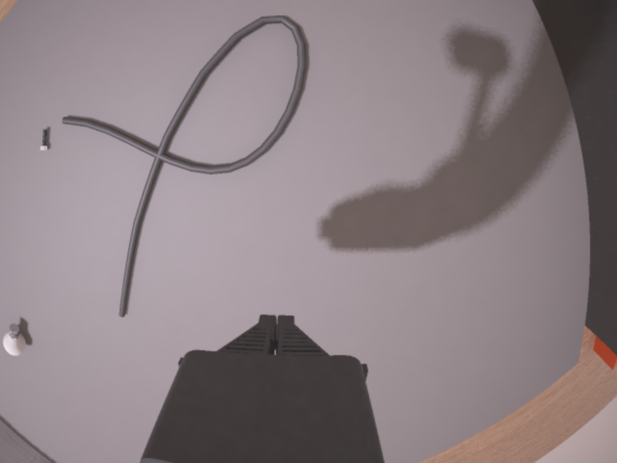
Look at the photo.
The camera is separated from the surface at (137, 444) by 38.5 cm.
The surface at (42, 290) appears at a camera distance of 26.7 cm.
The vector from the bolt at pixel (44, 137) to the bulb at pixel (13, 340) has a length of 29.9 cm.
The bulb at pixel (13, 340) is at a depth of 26.2 cm.
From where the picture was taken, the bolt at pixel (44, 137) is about 20.4 cm away.
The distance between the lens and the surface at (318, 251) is 27.2 cm.
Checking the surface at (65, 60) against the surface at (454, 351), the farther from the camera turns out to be the surface at (454, 351).
